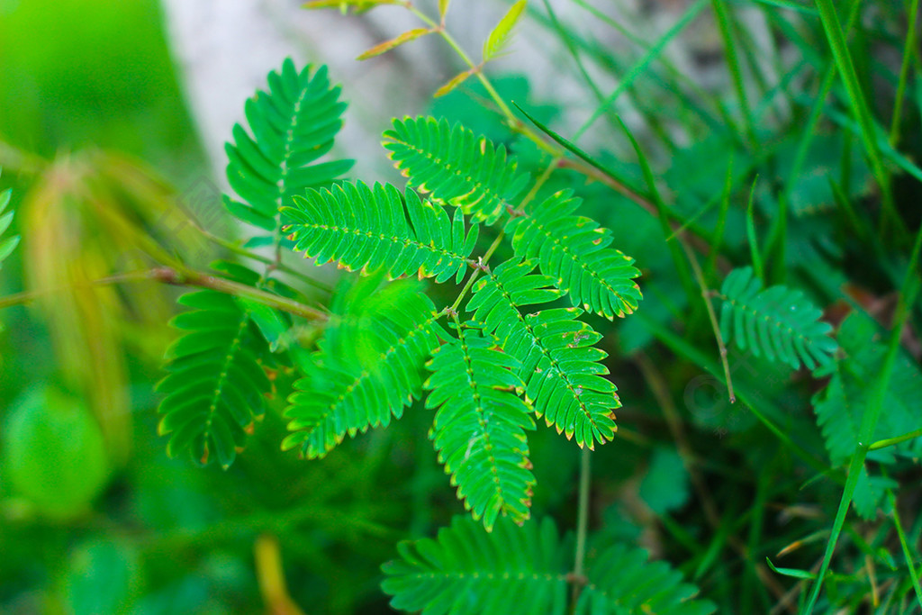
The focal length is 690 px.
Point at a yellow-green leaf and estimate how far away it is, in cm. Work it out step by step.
Position in the image: (394, 42)
Endpoints: (356, 59), (429, 29)
Size in pixels = sqrt((429 - 356)**2 + (59 - 29)**2) = 79 px
True size ~ 1.6 cm
Depth = focal length * true size / size in pixels = 690 * 1.6 / 79 = 14.0 cm
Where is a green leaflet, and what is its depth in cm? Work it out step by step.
Position in the image: (483, 426)
Endpoints: (458, 327), (492, 529)
Size in pixels = sqrt((492 - 458)**2 + (529 - 327)**2) = 205 px
True size ~ 3.4 cm
Depth = focal length * true size / size in pixels = 690 * 3.4 / 205 = 11.4 cm
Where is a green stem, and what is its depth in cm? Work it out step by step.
Position in the image: (582, 521)
Endpoints: (574, 604), (585, 447)
Size in pixels = sqrt((585 - 574)**2 + (604 - 447)**2) = 157 px
True size ~ 3.7 cm
Depth = focal length * true size / size in pixels = 690 * 3.7 / 157 = 16.3 cm
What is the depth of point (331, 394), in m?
0.117
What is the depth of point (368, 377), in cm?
11.8
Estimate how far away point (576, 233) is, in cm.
12.2
